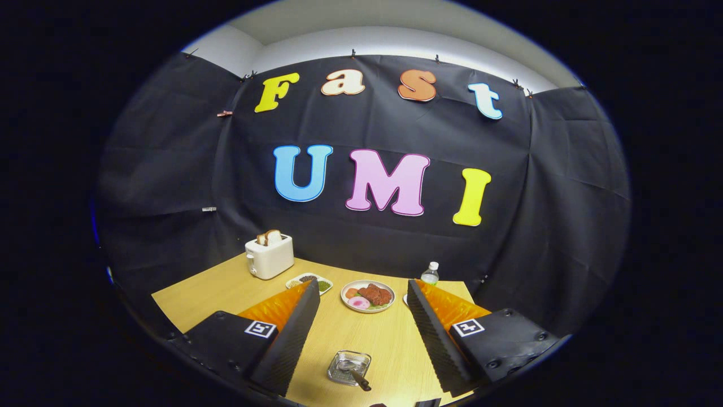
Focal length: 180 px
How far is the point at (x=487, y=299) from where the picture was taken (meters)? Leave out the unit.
0.783
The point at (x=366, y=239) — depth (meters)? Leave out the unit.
0.882
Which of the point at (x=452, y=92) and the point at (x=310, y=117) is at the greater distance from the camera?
point at (x=310, y=117)
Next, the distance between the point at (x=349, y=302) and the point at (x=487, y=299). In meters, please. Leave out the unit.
0.814
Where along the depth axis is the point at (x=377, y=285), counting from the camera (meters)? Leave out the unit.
0.706
